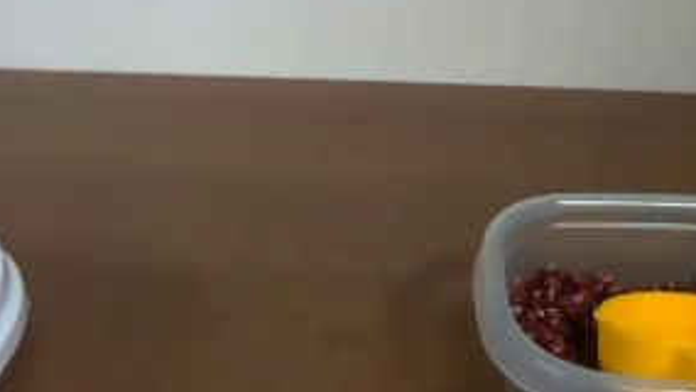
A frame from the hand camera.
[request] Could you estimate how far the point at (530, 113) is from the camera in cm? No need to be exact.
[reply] 57
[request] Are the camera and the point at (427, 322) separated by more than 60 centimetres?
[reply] no
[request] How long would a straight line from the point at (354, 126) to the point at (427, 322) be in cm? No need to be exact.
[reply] 21
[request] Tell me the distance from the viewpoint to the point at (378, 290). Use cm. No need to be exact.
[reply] 40
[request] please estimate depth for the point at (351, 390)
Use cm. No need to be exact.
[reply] 34
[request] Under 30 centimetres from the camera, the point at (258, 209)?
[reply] no
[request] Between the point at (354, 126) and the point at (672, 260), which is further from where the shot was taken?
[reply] point at (354, 126)
